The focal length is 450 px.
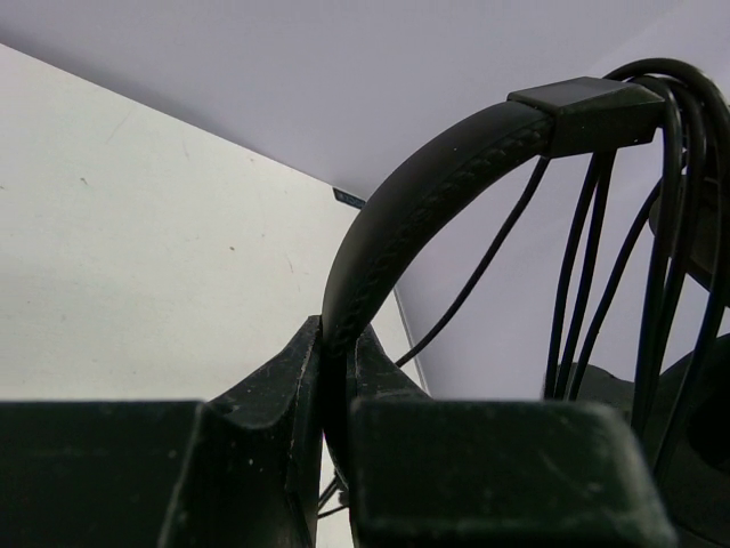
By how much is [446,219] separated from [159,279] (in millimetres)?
520

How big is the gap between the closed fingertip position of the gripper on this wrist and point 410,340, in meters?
0.782

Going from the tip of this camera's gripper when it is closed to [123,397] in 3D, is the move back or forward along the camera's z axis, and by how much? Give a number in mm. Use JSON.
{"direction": "forward", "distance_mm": 311}

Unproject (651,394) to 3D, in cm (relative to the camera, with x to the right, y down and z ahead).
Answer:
(8.2, 3.2, 12.3)

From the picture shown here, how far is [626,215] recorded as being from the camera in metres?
0.741

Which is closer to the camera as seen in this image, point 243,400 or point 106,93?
point 243,400

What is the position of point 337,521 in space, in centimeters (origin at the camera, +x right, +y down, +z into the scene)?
(-2.5, 31.9, 58.4)

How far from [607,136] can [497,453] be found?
9.3cm

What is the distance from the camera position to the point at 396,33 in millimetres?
658

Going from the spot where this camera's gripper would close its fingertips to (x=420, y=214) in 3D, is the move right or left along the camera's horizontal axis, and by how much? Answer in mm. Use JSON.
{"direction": "right", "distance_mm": 19}

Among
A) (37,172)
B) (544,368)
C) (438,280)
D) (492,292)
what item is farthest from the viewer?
(438,280)

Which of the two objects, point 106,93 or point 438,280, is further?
point 438,280

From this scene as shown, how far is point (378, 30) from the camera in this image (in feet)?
2.118

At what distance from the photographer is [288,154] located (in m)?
0.837

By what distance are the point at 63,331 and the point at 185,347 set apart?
5.14 inches

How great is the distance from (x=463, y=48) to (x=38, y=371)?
71.9 centimetres

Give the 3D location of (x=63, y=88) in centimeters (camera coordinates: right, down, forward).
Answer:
(-37.4, -24.2, 56.4)

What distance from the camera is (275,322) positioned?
0.659 m

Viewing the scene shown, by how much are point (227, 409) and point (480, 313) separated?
0.854 metres

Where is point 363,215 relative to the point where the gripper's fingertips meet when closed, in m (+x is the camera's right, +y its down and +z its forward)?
(0.007, -0.032, -0.039)

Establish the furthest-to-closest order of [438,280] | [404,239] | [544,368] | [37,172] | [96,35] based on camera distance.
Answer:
[438,280] → [544,368] → [96,35] → [37,172] → [404,239]

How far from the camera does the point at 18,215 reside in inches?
18.15

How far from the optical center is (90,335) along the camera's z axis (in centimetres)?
46.3

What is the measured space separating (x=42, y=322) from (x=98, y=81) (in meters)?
0.367

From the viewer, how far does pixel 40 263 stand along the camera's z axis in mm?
456

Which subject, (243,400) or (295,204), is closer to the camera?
(243,400)

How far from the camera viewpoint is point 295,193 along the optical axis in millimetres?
837
